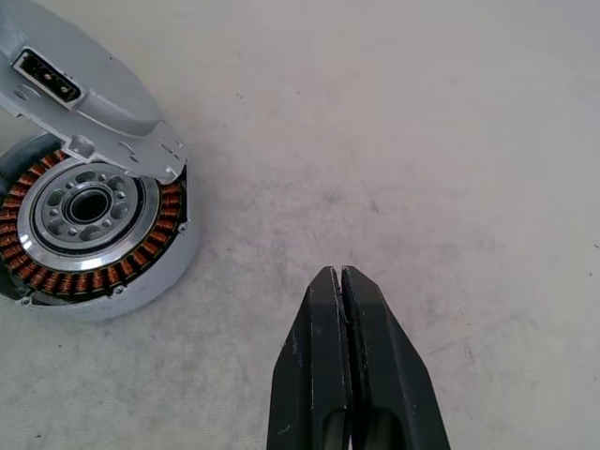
<question>Depth reading at the spot at pixel (x=267, y=110)?</question>
<answer>8.4 inches</answer>
<question>What's the 3D distance the spot at pixel (x=267, y=110) to the spot at pixel (x=134, y=138)?</question>
<answer>3.6 inches</answer>
<question>The spot at pixel (x=33, y=96) from the spot at pixel (x=530, y=402), distance?</question>
<answer>8.3 inches</answer>
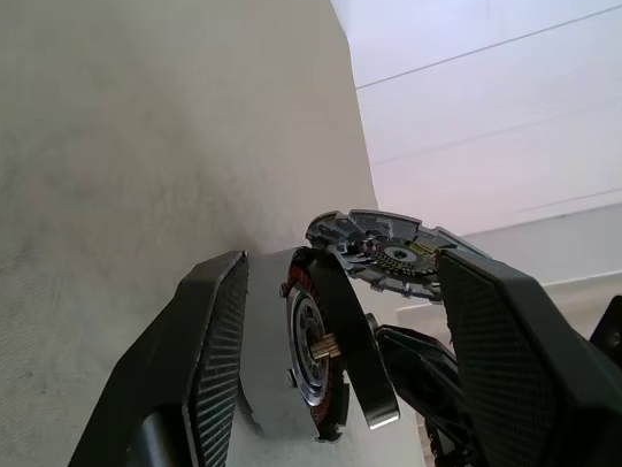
<question>Depth reading at the spot at pixel (x=15, y=74)?</question>
<answer>4.4 inches</answer>
<question>What's the 3D distance the spot at pixel (x=508, y=10) to the spot at pixel (x=394, y=406)?</question>
<answer>31.6 inches</answer>
<question>The spot at pixel (x=131, y=318) from the spot at pixel (x=58, y=290), distance?</question>
<answer>1.1 inches</answer>
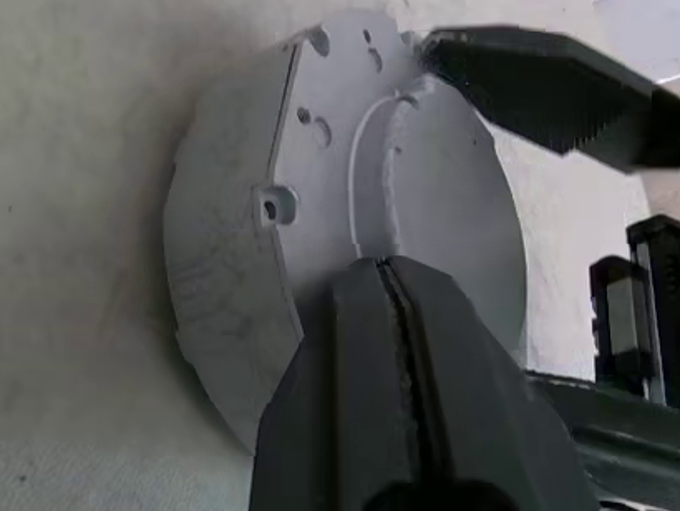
<question>Depth reading at the spot at pixel (x=292, y=377)?</question>
<answer>2.9 inches</answer>
<question>What's the 3D distance the spot at pixel (x=614, y=453) to the spot at pixel (x=292, y=377)?</question>
<answer>2.8 inches</answer>
<question>The spot at pixel (x=306, y=50) from the spot at pixel (x=463, y=332), distance?</question>
<answer>2.4 inches</answer>
